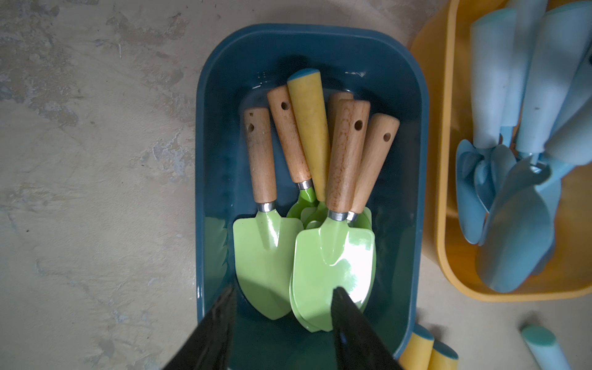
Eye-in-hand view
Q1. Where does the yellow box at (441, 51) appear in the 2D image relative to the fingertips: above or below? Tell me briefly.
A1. In the 2D image, the yellow box at (441, 51) is above the fingertips.

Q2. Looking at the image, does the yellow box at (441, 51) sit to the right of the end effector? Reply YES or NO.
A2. YES

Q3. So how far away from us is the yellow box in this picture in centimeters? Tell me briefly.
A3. 15.4 centimetres or so.

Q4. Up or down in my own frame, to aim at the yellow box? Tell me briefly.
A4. Up, in its own frame.

